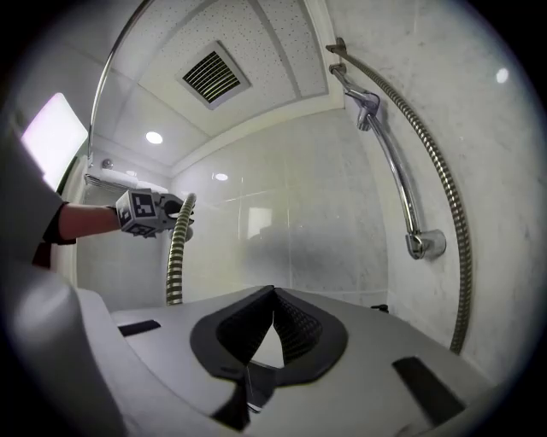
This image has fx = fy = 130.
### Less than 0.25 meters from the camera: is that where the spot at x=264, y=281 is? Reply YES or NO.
NO.

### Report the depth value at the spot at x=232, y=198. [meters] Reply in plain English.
Along the camera's viewing axis, the spot at x=232, y=198 is 0.625 meters out.

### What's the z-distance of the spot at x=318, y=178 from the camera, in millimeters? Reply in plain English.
In this image, the depth of the spot at x=318, y=178 is roughly 468 millimeters.

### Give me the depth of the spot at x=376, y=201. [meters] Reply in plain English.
Looking through the camera, the spot at x=376, y=201 is about 0.371 meters away.

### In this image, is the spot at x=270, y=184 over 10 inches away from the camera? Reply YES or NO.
YES.

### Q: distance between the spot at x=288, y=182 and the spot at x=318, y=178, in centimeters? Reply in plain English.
The vector from the spot at x=288, y=182 to the spot at x=318, y=178 has a length of 12.1 centimeters.

